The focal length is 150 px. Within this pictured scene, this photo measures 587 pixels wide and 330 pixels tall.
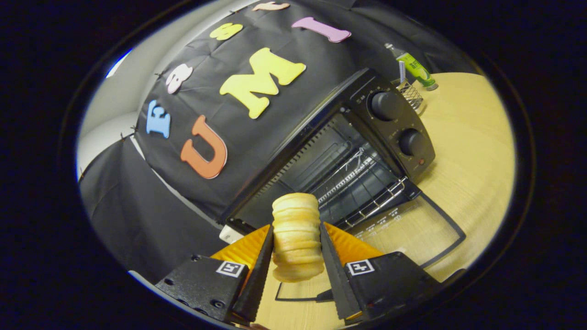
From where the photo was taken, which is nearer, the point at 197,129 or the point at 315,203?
the point at 315,203

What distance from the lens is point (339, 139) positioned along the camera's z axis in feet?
1.171

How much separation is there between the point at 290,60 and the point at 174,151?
886 millimetres

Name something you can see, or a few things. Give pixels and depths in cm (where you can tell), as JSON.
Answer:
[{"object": "light wooden table", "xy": [472, 151]}, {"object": "black toaster oven", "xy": [367, 138], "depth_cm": 14.6}, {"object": "small wire basket", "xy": [411, 94]}, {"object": "green bottle", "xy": [415, 67]}, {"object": "pale ridged bread roll", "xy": [296, 228], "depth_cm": 12.2}]

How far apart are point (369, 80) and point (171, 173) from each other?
111.0 centimetres

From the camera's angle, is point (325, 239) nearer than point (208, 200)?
Yes

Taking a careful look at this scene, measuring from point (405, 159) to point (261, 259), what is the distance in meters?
0.186

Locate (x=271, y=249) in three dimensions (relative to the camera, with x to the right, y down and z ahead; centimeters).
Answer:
(-2.2, 7.8, 11.2)

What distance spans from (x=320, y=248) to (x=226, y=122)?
2.299 feet

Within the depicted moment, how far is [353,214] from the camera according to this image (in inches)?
8.05

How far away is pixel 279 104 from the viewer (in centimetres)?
55.4

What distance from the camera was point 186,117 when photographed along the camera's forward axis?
64.3cm

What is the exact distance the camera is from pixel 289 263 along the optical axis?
102 millimetres

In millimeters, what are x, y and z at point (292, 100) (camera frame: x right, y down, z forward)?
(-17, -320, 537)

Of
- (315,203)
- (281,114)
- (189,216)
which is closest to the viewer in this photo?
(315,203)

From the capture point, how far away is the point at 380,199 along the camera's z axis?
0.595 feet

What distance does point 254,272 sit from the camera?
0.216 ft

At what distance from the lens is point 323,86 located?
0.491 m
